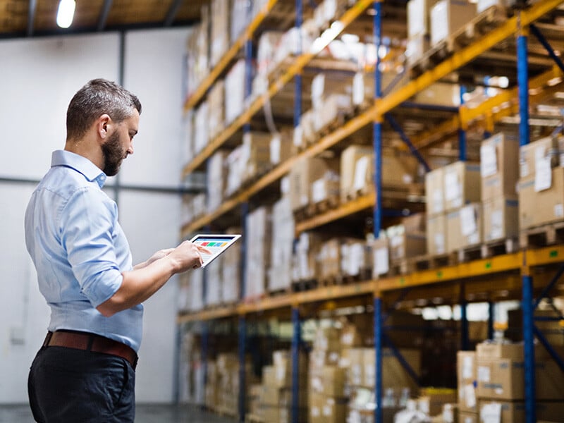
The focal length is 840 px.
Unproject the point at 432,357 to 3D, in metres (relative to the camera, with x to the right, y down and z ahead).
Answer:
(1.54, 1.50, 8.58)

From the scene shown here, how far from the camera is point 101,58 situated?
1266cm

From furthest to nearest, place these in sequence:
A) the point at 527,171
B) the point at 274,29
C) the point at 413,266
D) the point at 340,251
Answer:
1. the point at 274,29
2. the point at 340,251
3. the point at 413,266
4. the point at 527,171

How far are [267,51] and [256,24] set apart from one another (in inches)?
21.7

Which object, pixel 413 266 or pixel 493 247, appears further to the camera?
pixel 413 266

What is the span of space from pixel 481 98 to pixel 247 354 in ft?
19.6

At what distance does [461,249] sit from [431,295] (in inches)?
85.0

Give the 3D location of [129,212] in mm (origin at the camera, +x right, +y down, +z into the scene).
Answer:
(-2207, 15, 12125)

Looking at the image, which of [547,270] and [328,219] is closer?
[547,270]

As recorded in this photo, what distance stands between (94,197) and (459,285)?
5573mm

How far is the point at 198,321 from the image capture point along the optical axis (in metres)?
14.3

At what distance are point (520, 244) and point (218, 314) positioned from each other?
784 cm

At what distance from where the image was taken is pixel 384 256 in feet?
23.7

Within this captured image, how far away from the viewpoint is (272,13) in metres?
10.8

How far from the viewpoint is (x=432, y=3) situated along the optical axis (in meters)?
6.77

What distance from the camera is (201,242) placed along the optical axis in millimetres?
2527

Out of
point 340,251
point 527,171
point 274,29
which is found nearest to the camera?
point 527,171

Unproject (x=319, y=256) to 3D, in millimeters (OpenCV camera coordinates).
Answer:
(404, 488, 8992)

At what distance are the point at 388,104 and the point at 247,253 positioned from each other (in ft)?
15.2

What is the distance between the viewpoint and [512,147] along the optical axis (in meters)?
5.62

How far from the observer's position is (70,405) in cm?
224

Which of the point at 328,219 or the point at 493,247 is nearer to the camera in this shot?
the point at 493,247

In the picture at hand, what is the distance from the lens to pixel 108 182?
41.8ft
